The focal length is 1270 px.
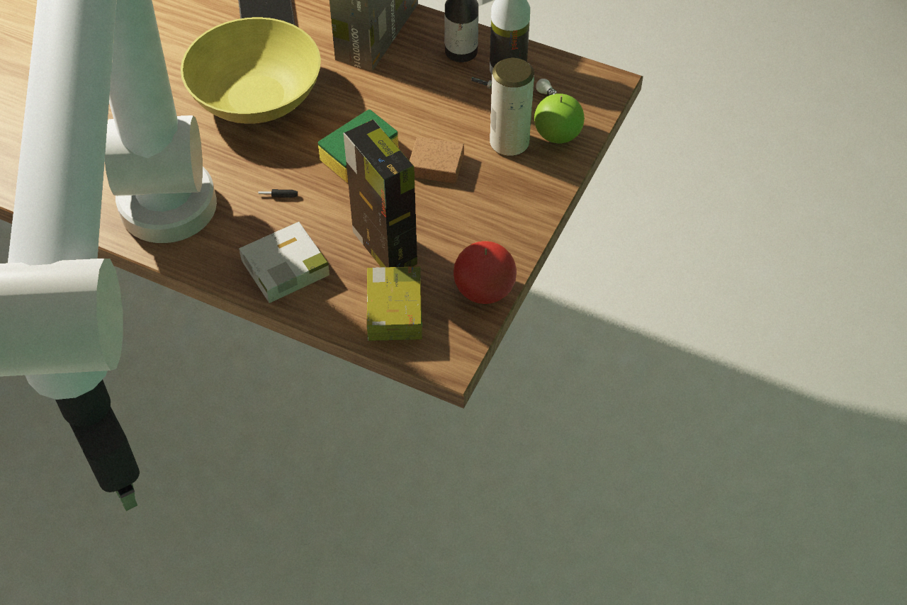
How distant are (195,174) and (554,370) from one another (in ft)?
3.459

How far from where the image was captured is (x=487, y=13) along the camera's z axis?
3.033 m

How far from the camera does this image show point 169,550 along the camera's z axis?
2.199 m

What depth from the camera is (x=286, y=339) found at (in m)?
2.465

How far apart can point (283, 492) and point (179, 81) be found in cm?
81.7

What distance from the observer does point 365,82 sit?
1780 millimetres

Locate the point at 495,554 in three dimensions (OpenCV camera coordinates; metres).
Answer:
(0.073, 0.437, 2.196)

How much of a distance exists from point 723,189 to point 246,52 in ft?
4.153

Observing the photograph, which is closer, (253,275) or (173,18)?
(253,275)

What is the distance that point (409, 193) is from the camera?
1.471m

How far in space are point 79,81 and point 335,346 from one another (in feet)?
1.649

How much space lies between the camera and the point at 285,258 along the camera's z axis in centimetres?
155.7

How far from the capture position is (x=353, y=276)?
1.575m

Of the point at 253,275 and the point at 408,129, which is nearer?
the point at 253,275

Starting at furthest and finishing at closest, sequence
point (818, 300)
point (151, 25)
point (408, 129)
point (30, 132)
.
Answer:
point (818, 300)
point (408, 129)
point (151, 25)
point (30, 132)

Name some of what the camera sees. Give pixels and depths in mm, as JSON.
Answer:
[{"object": "can", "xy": [511, 106], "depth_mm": 1617}]

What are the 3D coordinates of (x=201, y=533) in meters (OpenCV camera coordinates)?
(-0.442, 0.404, 2.219)

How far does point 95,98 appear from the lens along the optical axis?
113.3 cm
